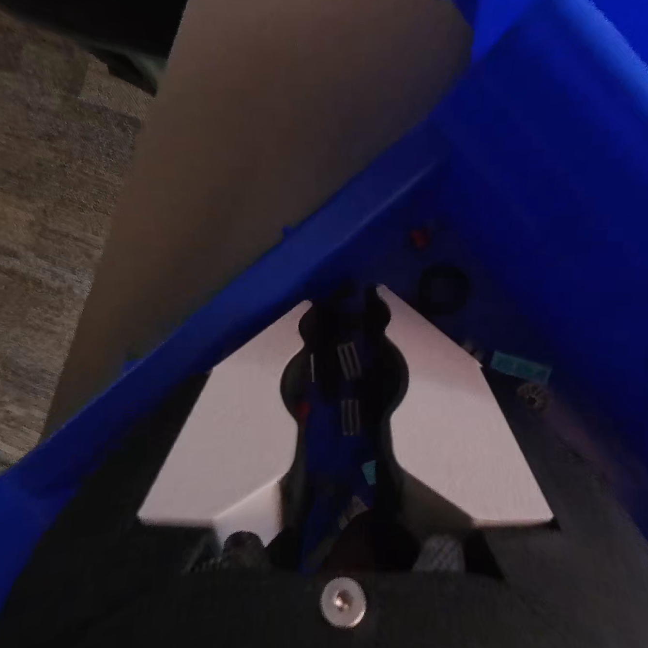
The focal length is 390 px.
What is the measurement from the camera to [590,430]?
162 mm

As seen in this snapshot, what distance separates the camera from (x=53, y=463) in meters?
0.146

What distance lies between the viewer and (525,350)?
165mm

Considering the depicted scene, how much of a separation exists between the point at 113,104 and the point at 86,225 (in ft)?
1.064

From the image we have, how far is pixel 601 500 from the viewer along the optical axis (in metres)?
0.065

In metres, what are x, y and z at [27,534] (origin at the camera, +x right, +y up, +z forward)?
(-0.102, -0.074, 0.140)

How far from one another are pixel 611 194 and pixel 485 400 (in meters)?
0.054

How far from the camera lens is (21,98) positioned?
112.8cm

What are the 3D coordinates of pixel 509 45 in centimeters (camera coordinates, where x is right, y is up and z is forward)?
(4.0, 5.9, 8.3)

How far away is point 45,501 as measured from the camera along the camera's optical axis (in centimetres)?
15.0

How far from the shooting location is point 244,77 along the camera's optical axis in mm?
186

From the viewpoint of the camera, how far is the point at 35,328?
112.8 cm

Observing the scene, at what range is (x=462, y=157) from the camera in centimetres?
12.4

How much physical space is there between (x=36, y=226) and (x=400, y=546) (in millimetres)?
1315

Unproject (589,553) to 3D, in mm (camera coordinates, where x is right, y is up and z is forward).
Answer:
(42, -36, 57)

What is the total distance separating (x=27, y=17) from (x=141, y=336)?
0.278 metres

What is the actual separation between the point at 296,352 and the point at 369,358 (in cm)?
7.7
